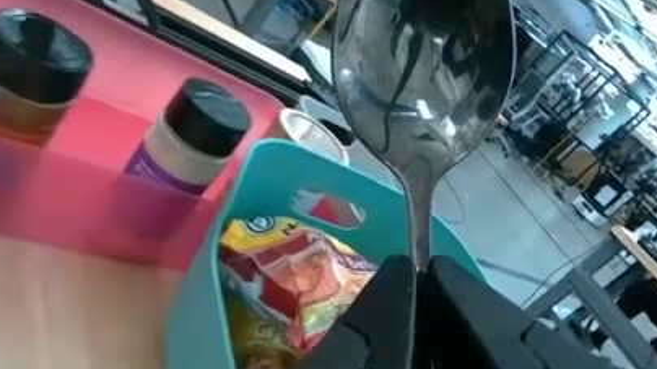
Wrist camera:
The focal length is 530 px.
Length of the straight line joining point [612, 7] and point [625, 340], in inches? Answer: They're about 137.7 inches apart.
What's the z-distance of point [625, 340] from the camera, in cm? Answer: 229.1 centimetres or so.
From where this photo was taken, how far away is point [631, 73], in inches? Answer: Maybe 178.0 inches.
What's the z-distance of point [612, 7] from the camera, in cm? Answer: About 458.5 centimetres from the camera.
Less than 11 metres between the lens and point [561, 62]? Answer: yes
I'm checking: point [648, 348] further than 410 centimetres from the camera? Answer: no
